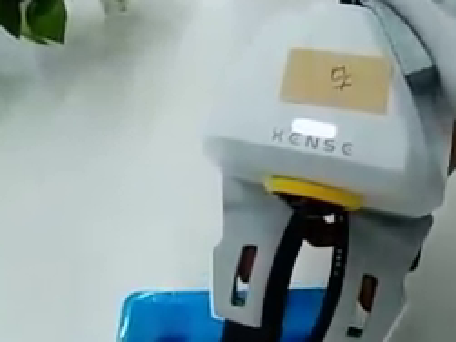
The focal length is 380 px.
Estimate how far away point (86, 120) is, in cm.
40.4
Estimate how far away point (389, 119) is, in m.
0.08
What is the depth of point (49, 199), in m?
0.32
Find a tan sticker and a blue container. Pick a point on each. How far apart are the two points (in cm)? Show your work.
Tan sticker: at (333, 79), depth ≈ 8.3 cm
Blue container: at (168, 341), depth ≈ 23.1 cm
Offset across the image ≈ 14.3 cm
Depth offset = 23.1 - 8.3 = 14.8 cm
Total distance = √(offset across the image² + depth offset²) = √(14.3² + 14.8²) = 20.6 cm
